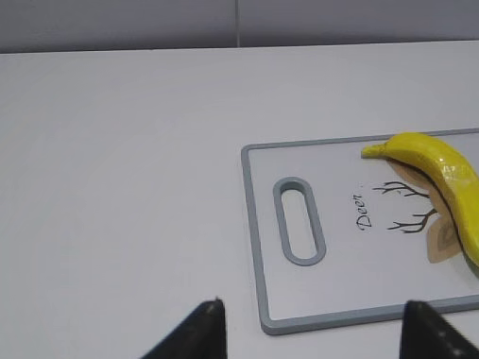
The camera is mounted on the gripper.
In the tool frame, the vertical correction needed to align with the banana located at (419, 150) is 3.6 cm down.
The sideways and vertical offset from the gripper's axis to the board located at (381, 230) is 7.0 cm right and 10.0 cm down.
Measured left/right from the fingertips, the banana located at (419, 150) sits 11.5 cm right.
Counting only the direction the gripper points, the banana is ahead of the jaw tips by 37.3 cm.
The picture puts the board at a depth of 44.5 cm.
